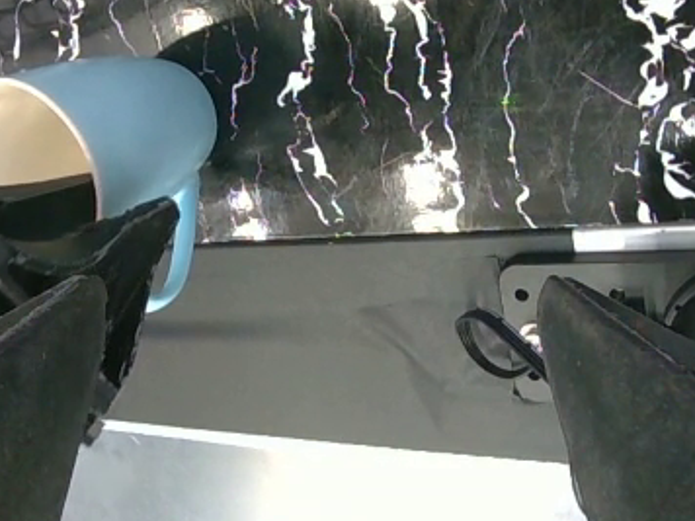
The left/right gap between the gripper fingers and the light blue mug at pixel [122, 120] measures 8.3 cm left.
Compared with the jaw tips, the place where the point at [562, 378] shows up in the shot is lower.
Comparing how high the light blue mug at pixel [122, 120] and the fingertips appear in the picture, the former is higher.
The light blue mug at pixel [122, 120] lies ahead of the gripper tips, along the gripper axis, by 14.7 cm.
